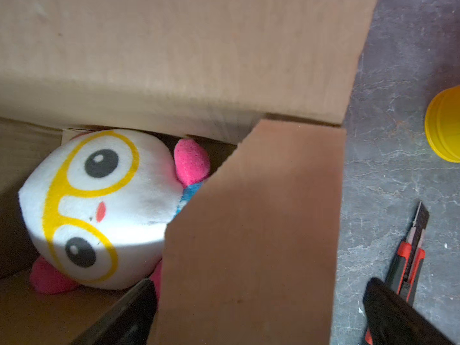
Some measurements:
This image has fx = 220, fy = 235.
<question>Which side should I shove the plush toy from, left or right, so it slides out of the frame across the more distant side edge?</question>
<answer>left</answer>
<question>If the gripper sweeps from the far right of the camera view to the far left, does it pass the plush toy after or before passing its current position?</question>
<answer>after</answer>
